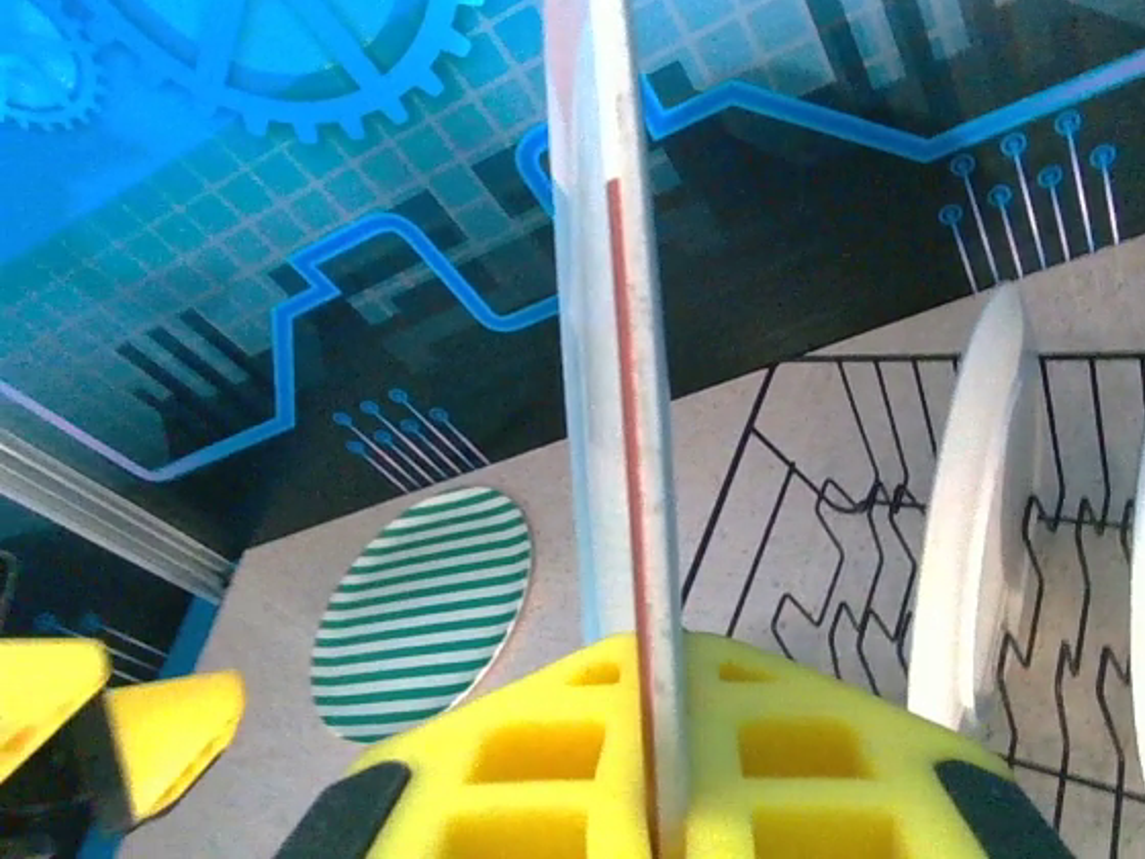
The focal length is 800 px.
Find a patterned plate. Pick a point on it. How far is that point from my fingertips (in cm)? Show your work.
Where the fingertips would meet: at (669, 673), depth ≈ 9.3 cm
Patterned plate: at (420, 618), depth ≈ 73.9 cm
Forward = object depth - fingertip depth = 73.9 - 9.3 = 64.6 cm
Right of the fingertips ≈ -22.1 cm
Down from the fingertips ≈ 19.0 cm
Total distance = √(forward² + right² + down²) = √(64.6² + (-22.1)² + 19.0²) = 70.9 cm
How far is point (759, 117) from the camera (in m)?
0.564
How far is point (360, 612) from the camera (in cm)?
78.4
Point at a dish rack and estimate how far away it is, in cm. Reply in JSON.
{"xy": [814, 520], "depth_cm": 60.4}
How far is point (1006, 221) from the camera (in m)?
0.619
